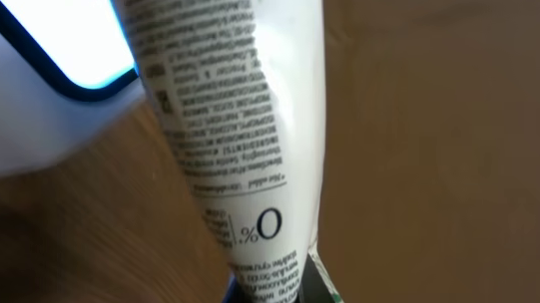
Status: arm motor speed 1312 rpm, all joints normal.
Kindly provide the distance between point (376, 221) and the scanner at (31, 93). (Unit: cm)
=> 31.4cm
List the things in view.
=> White printed package, white device with a bright panel, brown surface
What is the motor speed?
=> The motor speed is 1312 rpm.
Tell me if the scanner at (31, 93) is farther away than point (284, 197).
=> Yes
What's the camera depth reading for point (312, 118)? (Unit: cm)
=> 6.7cm
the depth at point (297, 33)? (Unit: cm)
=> 6.1cm
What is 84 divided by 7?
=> 84 divided by 7 is 12.
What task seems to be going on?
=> Holding up a printed package, perhaps for scanning
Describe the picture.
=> A white package covered in small printed text is seen close up over a brown surface, with a blurry white device with a bright, dark-edged panel at the upper left.
